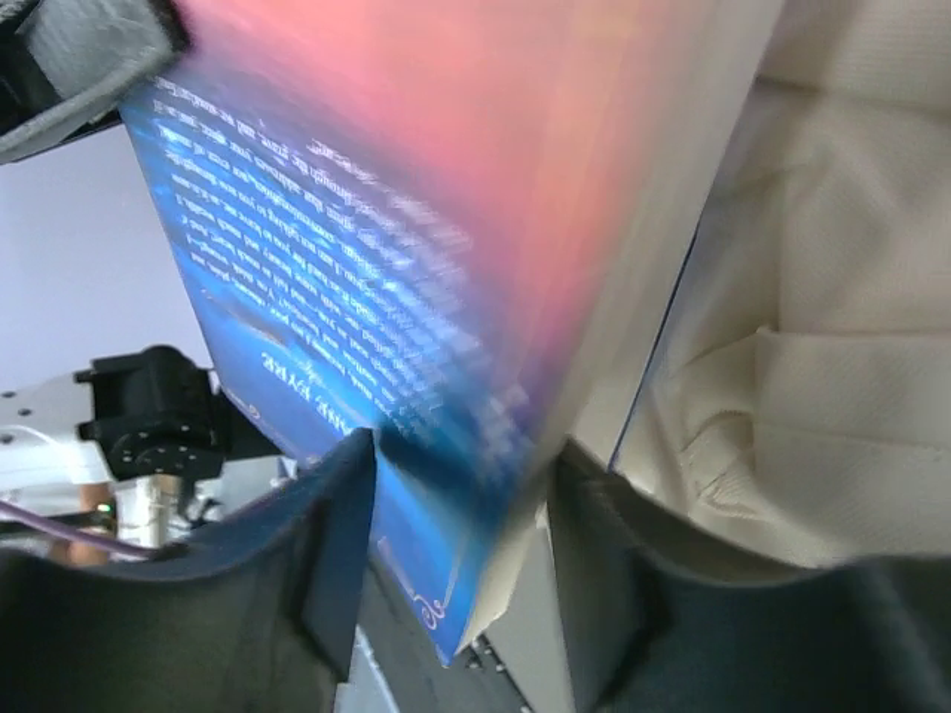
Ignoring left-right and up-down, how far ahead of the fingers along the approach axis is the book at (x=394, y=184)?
0.5 inches

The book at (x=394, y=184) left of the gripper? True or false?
true

